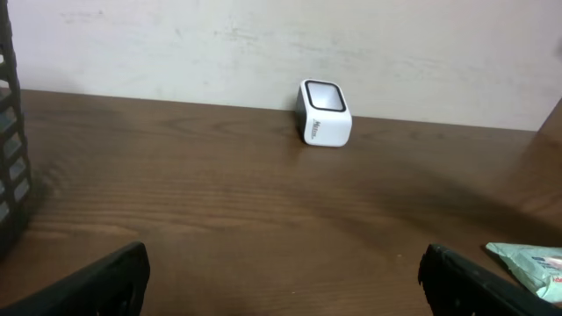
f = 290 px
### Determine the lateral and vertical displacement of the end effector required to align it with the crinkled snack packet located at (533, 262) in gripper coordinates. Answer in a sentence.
Aligning the claw with the crinkled snack packet located at (533, 262) in the tool frame takes 29 centimetres right and 18 centimetres down.

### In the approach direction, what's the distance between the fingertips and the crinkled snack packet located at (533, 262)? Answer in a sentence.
Ignoring sideways offset, the crinkled snack packet located at (533, 262) is ahead of the fingertips along the gripper's axis by 17 centimetres.

